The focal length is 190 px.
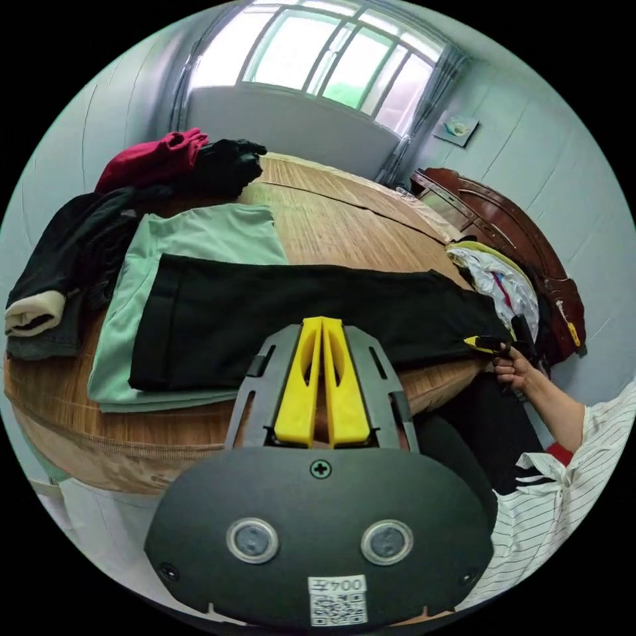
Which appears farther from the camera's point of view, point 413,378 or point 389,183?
point 389,183

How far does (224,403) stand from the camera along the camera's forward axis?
0.20 meters

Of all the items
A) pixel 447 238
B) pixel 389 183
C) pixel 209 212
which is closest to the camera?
pixel 209 212

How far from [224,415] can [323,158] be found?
276.1cm

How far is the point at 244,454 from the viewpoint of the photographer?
0.157 feet

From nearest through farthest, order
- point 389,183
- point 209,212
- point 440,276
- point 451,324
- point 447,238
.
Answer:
point 209,212, point 451,324, point 440,276, point 447,238, point 389,183

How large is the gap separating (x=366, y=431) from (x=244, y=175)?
672 mm

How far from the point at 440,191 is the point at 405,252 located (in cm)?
186.2

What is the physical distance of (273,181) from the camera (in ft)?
2.20

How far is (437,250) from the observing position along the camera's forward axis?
92.1 cm

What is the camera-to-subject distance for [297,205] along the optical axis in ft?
1.90

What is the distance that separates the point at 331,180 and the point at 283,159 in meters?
0.46

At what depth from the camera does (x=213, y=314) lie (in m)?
0.23

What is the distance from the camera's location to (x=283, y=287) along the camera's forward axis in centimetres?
30.9

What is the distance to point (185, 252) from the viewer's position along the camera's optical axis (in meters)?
0.29

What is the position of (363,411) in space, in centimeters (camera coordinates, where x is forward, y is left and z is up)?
(6.9, -1.7, -3.5)

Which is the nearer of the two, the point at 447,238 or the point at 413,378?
the point at 413,378

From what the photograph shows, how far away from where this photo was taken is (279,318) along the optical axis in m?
0.27

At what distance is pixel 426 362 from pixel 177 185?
843mm

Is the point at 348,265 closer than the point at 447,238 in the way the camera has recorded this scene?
Yes

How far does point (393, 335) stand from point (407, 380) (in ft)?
0.29

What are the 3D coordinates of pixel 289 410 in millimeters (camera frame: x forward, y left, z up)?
(68, 12, -34)

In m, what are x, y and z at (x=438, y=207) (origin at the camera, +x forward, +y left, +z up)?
(1.607, -1.330, 1.304)
